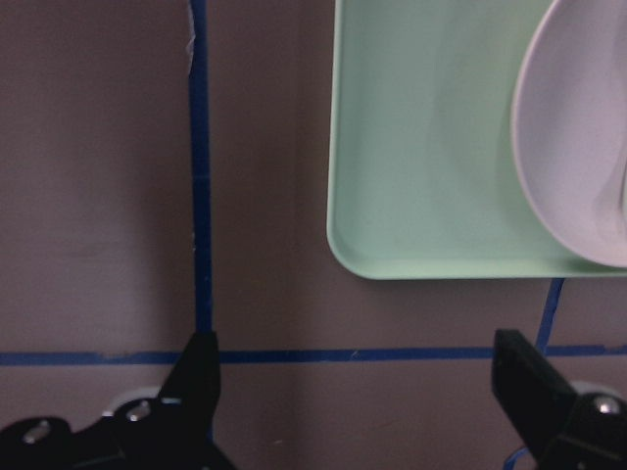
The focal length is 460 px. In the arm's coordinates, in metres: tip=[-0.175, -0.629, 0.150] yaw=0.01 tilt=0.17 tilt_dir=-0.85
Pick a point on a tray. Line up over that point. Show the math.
Tray: pixel (427, 203)
Going straight down, the gripper lands at: (321, 228)
Error right in the picture: about 0.066 m
Error up in the picture: about 0.013 m
Picture right, in the arm's axes = (cos(yaw), sin(yaw)) = (cos(0.01), sin(0.01)) = (1.000, 0.010)
Picture up, in the arm's axes = (-sin(yaw), cos(yaw)) = (-0.010, 1.000)
Move = error right * picture right + error up * picture up = 0.066 * (1.000, 0.010) + 0.013 * (-0.010, 1.000) = (0.066, 0.014) m
Target = tip + move = (-0.175, -0.629) + (0.066, 0.014) = (-0.109, -0.615) m
Length of the move = sqrt(0.066^2 + 0.014^2) = 0.067 m
Lined up before the move (within 0.02 m)? 0.067 >= 0.02, so no
